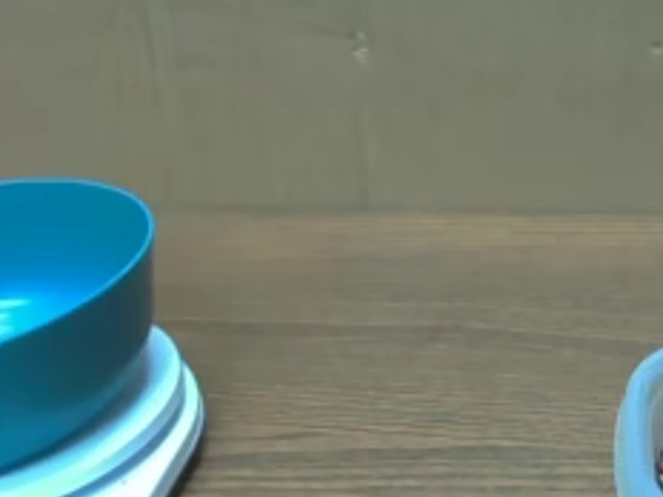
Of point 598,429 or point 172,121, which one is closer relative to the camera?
point 598,429

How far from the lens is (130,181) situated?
701mm

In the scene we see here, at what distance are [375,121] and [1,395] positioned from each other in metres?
0.352

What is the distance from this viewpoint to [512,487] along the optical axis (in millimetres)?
374

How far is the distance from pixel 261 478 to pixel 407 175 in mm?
287

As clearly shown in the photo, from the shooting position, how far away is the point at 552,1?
55.9 centimetres

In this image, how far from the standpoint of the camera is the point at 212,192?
2.246 feet

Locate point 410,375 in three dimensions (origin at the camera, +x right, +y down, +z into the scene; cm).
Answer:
(4.0, 6.3, 46.0)

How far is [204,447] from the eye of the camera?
0.428 meters

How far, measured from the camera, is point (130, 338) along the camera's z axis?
0.377 metres

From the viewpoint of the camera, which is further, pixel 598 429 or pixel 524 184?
pixel 524 184

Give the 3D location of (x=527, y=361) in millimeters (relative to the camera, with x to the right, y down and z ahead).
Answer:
(98, 57, 457)

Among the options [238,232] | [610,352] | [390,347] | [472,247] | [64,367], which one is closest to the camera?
[64,367]

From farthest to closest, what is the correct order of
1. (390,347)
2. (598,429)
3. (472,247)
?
(472,247)
(390,347)
(598,429)

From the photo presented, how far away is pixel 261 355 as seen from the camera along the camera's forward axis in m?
0.495

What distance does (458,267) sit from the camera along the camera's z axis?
558 millimetres

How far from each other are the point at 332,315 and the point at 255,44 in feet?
0.686

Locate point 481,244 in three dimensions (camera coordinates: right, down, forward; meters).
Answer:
(0.096, -0.003, 0.583)

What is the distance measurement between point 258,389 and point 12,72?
1.162 ft

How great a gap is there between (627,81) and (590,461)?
27.8cm

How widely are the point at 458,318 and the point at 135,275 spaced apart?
0.656ft

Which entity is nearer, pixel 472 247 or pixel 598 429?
pixel 598 429

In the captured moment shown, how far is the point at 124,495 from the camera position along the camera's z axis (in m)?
0.367
